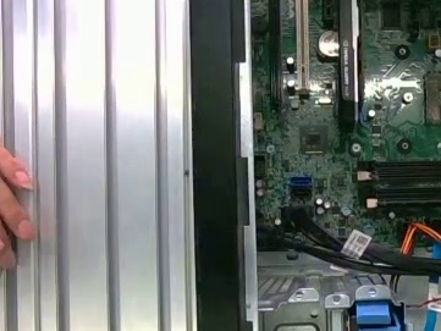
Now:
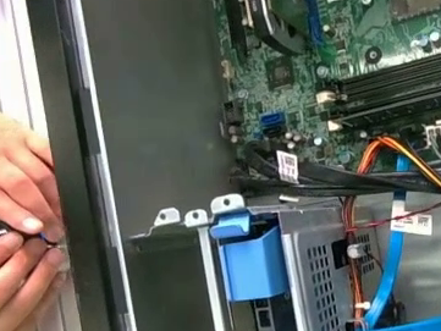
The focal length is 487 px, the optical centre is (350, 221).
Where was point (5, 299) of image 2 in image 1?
out of view
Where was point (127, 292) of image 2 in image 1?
out of view
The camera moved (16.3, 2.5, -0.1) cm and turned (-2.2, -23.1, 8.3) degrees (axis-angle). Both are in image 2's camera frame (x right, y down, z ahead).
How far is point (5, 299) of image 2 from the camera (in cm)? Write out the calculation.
In image 1: out of view, so can't triangulate
Estimated depth ≈ 40.5 cm
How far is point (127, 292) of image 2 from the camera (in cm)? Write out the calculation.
In image 1: out of view, so can't triangulate
Estimated depth ≈ 22.8 cm
